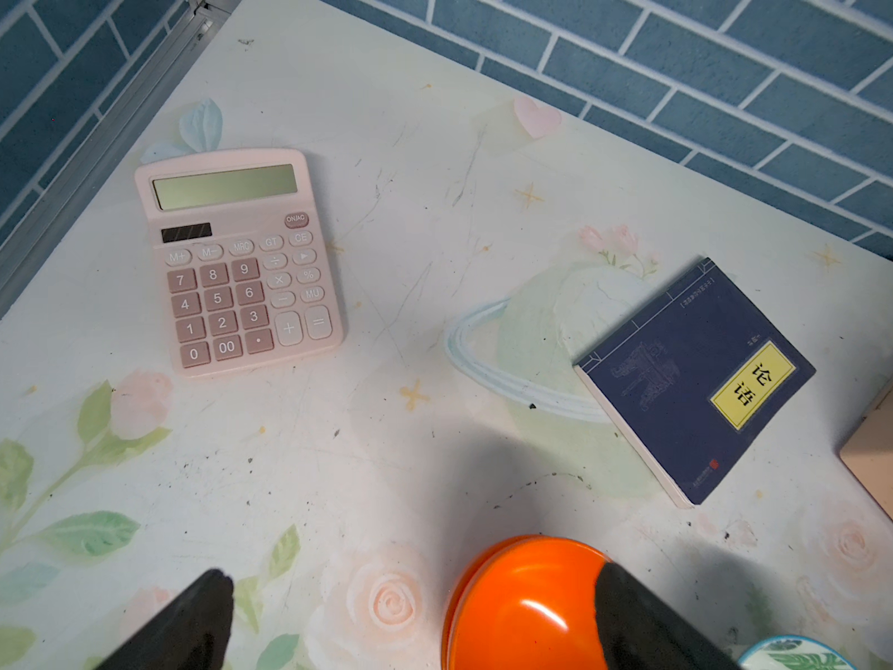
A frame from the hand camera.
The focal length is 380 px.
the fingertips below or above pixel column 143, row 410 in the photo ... Below
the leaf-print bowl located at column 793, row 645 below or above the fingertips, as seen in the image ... Below
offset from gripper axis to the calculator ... Left by 4.8 inches, up by 0.7 inches
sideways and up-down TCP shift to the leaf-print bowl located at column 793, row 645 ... Right by 9.8 inches, down by 7.2 inches
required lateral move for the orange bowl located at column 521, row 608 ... Right
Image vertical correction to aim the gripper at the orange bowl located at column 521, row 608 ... Down
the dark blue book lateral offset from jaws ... Right by 9.3 inches
